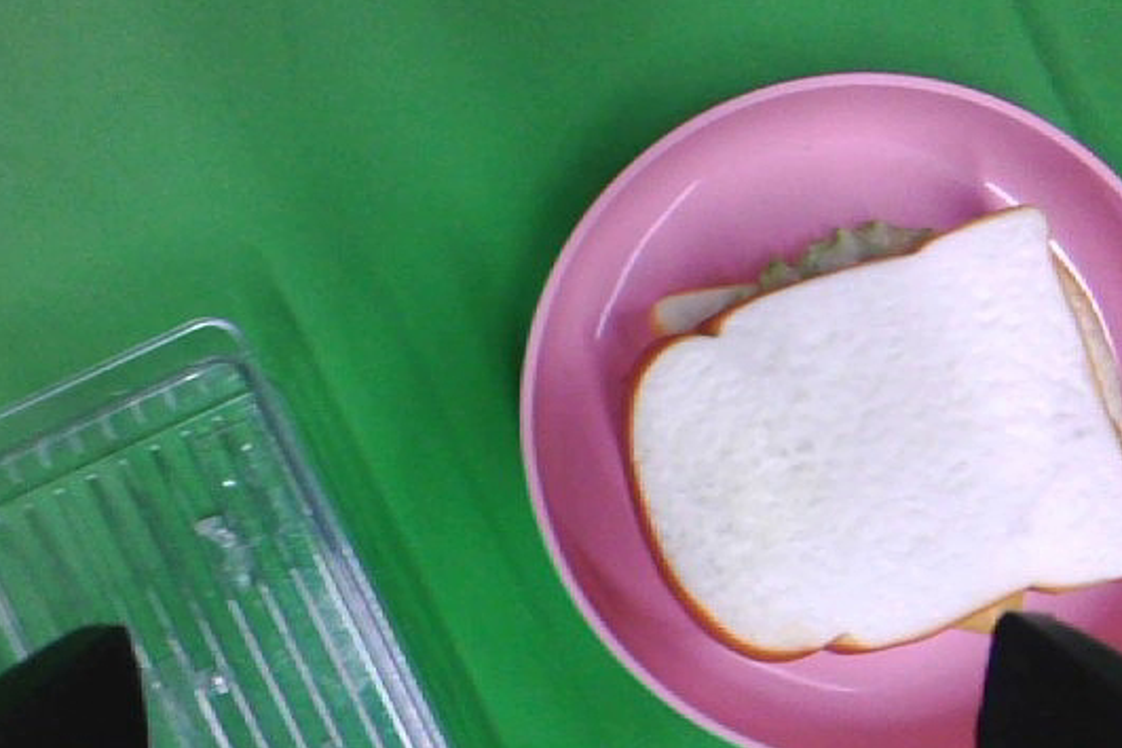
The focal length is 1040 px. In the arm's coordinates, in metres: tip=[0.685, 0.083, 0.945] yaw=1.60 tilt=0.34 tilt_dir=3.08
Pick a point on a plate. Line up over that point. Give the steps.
Plate: at (793, 159)
Where the gripper would land: (528, 507)
Error right in the picture ≈ 0.081 m
Error up in the picture ≈ 0.109 m
Picture right, in the arm's axes = (cos(yaw), sin(yaw)) = (cos(1.60), sin(1.60)) = (-0.029, 1.000)
Picture up, in the arm's axes = (-sin(yaw), cos(yaw)) = (-1.000, -0.029)
Move = error right * picture right + error up * picture up = 0.081 * (-0.029, 1.000) + 0.109 * (-1.000, -0.029) = (-0.111, 0.078) m
New position = tip + move = (0.685, 0.083) + (-0.111, 0.078) = (0.574, 0.161) m
Length of the move = sqrt((-0.111)^2 + 0.078^2) = 0.136 m
Lined up already (within 0.02 m)? 0.136 >= 0.02, so no
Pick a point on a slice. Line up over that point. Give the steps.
Slice: at (873, 421)
Where the gripper would land: (528, 507)
Error right in the picture ≈ 0.099 m
Error up in the picture ≈ 0.027 m
Picture right, in the arm's axes = (cos(yaw), sin(yaw)) = (cos(1.60), sin(1.60)) = (-0.029, 1.000)
Picture up, in the arm's axes = (-sin(yaw), cos(yaw)) = (-1.000, -0.029)
Move = error right * picture right + error up * picture up = 0.099 * (-0.029, 1.000) + 0.027 * (-1.000, -0.029) = (-0.030, 0.098) m
New position = tip + move = (0.685, 0.083) + (-0.030, 0.098) = (0.655, 0.181) m
Length of the move = sqrt((-0.030)^2 + 0.098^2) = 0.102 m
Lined up already (within 0.02 m)? 0.102 >= 0.02, so no
